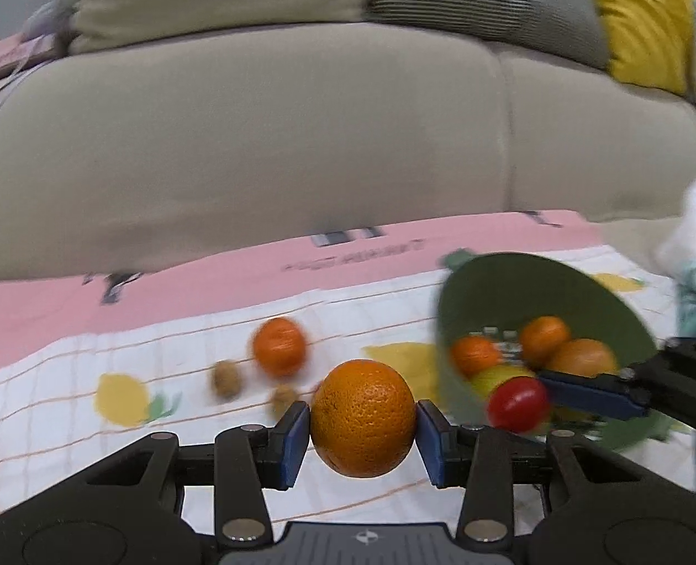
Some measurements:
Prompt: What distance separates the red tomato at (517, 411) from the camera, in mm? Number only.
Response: 158

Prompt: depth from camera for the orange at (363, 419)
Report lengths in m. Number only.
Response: 0.126

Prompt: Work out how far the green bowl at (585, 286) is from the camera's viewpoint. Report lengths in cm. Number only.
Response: 32.7

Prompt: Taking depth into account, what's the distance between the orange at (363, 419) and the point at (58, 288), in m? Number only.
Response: 0.456

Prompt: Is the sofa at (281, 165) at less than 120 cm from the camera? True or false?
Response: true

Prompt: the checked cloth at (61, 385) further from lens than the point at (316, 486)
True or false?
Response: true

